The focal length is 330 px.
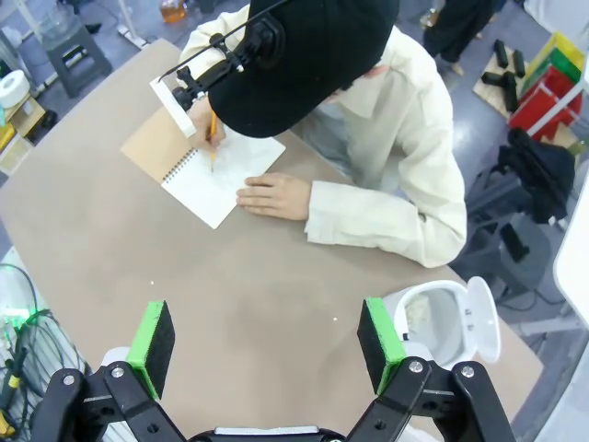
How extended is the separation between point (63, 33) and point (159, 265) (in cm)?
175.4

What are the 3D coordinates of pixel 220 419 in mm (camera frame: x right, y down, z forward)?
(-127, 322, 494)

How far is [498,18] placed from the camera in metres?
2.13

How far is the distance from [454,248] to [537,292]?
1.47 meters

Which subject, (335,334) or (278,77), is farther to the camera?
(335,334)

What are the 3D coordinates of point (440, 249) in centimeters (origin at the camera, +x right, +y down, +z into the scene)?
(24.6, 3.4, 53.3)

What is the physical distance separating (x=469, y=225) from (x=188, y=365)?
147.8 cm

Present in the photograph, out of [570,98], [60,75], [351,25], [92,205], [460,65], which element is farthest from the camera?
[460,65]

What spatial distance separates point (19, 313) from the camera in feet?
2.00

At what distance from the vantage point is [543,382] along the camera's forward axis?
4.379 ft

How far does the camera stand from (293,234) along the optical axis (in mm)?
589

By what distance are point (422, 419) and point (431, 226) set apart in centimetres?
34.7

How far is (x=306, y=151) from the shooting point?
63.6 cm

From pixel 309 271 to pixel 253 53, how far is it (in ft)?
1.19

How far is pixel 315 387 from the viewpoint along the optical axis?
51.8cm

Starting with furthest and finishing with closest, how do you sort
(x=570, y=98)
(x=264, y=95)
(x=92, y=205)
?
(x=570, y=98)
(x=92, y=205)
(x=264, y=95)

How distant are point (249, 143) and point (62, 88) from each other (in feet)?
6.48

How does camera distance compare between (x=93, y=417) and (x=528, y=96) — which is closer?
(x=93, y=417)

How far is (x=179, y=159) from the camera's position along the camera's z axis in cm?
61.9

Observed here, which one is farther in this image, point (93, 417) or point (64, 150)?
point (64, 150)

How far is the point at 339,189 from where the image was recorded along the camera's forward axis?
559 mm

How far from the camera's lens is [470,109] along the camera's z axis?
178.8 cm

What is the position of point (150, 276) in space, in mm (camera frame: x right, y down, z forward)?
(-258, 85, 556)
